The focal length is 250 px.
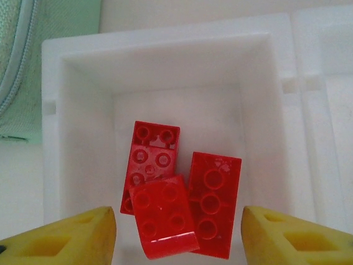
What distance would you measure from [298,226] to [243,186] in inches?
4.16

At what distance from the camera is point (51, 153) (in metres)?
0.114

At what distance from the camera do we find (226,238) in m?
0.147

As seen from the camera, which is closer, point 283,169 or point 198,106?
point 283,169

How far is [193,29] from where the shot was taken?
4.49 inches

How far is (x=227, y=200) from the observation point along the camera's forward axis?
0.147m

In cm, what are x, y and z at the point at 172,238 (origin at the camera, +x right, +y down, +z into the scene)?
(-0.2, 5.9, 13.7)

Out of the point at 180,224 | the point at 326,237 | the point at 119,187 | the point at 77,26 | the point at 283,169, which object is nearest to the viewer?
the point at 326,237

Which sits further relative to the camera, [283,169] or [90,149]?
[90,149]

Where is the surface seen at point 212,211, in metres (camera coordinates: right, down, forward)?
(0.022, 0.047, 0.147)

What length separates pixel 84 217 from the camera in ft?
0.269

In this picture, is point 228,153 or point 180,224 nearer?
point 180,224

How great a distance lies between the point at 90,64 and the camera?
12.6 centimetres

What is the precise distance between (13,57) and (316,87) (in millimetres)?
138

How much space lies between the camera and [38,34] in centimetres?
12.2

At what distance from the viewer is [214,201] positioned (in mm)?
148

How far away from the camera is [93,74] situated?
141 mm

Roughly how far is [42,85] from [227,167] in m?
0.110

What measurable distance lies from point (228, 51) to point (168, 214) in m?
0.094

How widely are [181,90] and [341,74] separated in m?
0.118

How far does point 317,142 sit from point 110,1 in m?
0.189

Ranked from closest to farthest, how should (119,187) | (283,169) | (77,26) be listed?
(283,169)
(77,26)
(119,187)

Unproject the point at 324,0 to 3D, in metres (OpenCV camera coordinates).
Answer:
(0.115, -0.102, 0.188)
